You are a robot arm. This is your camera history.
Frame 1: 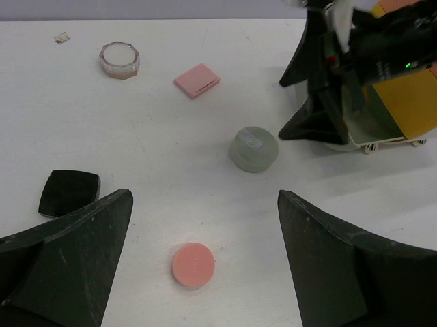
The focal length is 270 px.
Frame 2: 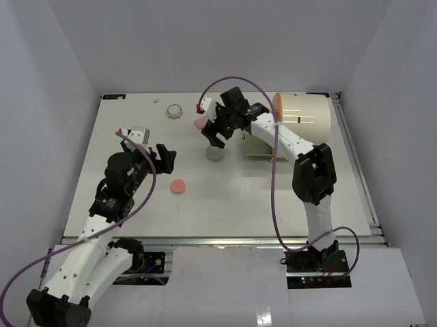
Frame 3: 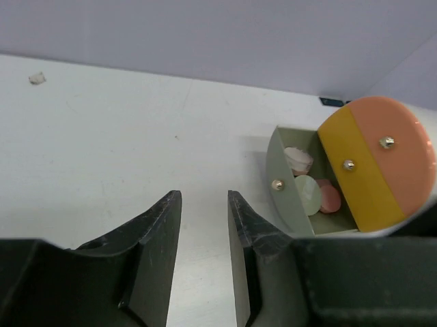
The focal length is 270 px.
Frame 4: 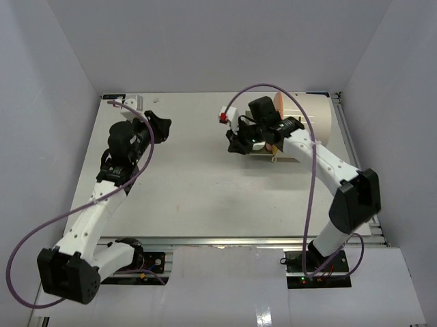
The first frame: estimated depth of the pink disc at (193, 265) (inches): 13
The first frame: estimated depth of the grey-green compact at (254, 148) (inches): 17
